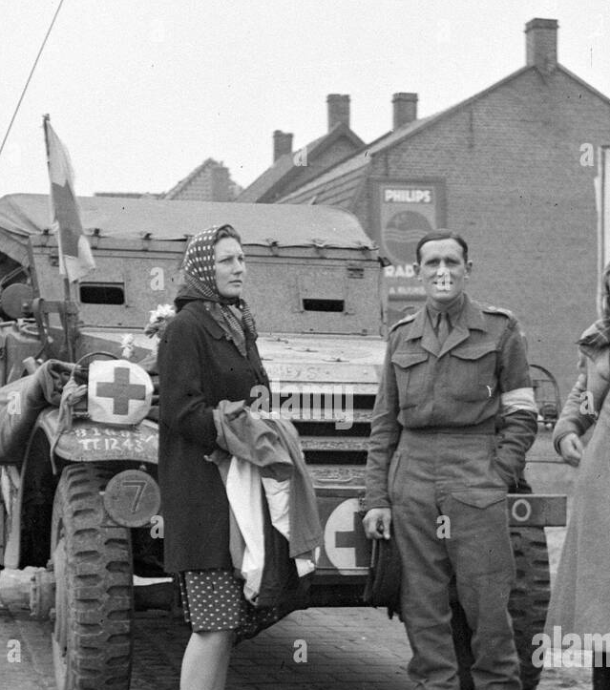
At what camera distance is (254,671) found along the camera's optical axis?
8.19 meters

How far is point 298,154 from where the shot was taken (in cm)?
5987

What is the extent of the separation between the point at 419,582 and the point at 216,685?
83 cm

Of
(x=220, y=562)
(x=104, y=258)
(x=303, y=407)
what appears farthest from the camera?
(x=104, y=258)

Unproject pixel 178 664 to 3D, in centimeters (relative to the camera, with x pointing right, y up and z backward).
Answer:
(-62, -157, -820)

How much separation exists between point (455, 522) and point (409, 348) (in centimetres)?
67

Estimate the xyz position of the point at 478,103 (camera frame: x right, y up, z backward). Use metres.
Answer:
(4.65, 6.46, -45.74)

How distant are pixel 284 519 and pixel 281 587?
23 cm

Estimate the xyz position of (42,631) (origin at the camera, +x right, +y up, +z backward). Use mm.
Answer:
(-1434, -1562, -9145)

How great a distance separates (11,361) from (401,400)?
8.99ft

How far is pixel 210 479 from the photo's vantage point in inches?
224

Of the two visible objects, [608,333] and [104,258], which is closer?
[608,333]

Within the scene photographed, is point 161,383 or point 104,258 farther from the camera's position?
point 104,258

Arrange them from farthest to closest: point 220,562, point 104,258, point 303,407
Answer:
point 104,258
point 303,407
point 220,562

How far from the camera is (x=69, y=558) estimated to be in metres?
6.29

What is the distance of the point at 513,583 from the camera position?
657 centimetres

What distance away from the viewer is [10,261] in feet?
29.8

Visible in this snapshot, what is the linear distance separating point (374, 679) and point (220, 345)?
9.28 feet

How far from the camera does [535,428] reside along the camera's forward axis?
6147mm

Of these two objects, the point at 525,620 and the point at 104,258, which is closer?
the point at 525,620

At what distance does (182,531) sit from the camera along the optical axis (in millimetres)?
5643

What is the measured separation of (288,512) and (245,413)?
37 cm

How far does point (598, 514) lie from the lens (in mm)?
5879
